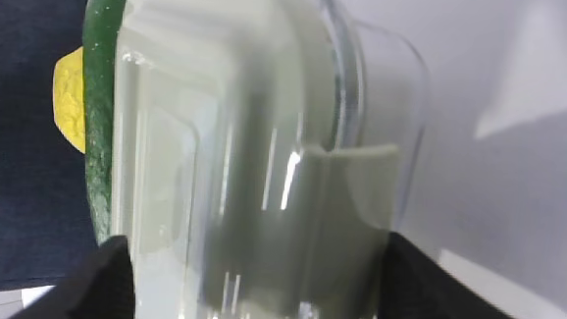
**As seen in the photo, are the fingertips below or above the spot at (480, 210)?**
below

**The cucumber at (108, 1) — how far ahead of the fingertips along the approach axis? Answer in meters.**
0.149 meters

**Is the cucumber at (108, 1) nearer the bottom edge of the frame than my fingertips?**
no

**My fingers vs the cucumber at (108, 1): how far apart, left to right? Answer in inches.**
2.6 inches left

